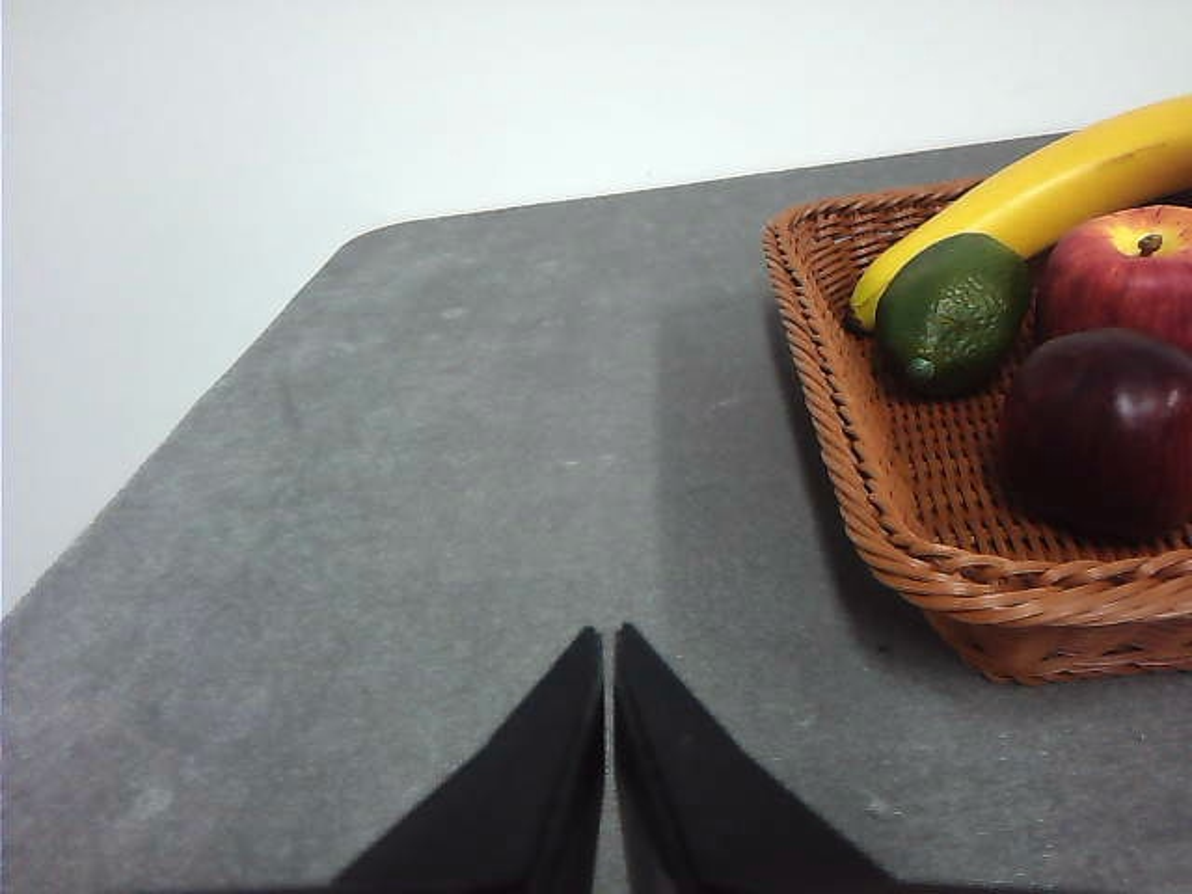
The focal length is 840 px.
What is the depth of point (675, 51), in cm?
64.7
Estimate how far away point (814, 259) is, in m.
0.42
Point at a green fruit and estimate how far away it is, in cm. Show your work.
Location: (954, 306)
Edge pixels: (905, 382), (998, 243)
Apparent span = sqrt((998 - 905)^2 + (382 - 243)^2) = 167 px
True span: about 7.0 cm
Distance from the camera = focal length * true span / apparent span = 840 * 7.0 / 167 = 35.2 cm
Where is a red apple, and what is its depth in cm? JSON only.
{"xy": [1120, 270], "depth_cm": 29.7}
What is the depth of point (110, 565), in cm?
36.8
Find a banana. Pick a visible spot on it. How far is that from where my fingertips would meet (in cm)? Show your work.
Where the fingertips would meet: pixel (616, 651), depth: about 12.3 cm
Banana: pixel (1127, 159), depth: about 36.0 cm
Forward = object depth - fingertip depth = 36.0 - 12.3 = 23.7 cm
Right of the fingertips: about 21.9 cm
Down from the fingertips: about -15.2 cm
Distance = sqrt(forward^2 + right^2 + down^2) = sqrt(23.7^2 + 21.9^2 + (-15.2)^2) = 35.7 cm
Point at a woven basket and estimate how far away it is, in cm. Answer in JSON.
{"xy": [1036, 604], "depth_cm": 19.6}
